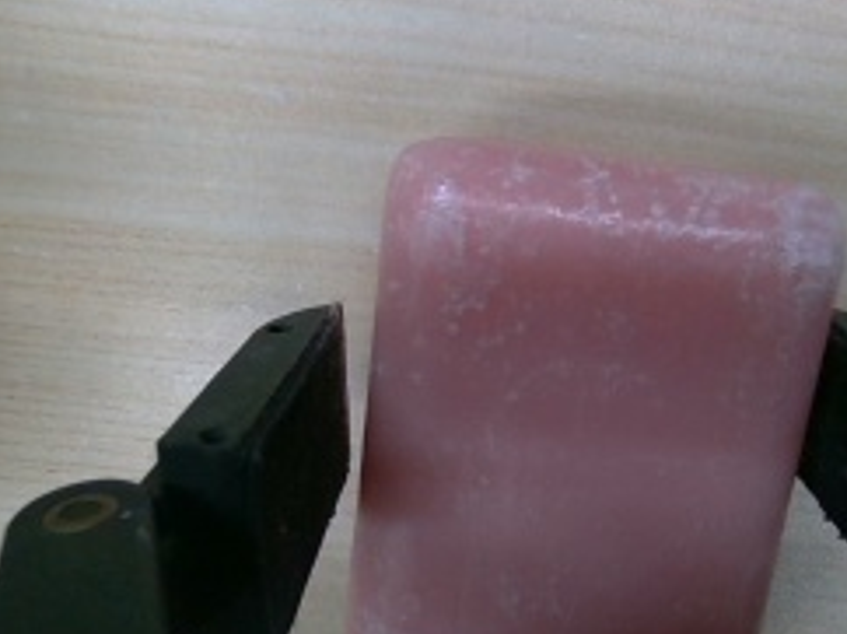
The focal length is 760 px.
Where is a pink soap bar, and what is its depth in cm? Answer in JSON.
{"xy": [603, 313], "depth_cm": 7.2}
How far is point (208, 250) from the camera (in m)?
0.118
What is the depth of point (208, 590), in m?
0.068
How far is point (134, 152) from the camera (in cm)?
11.6
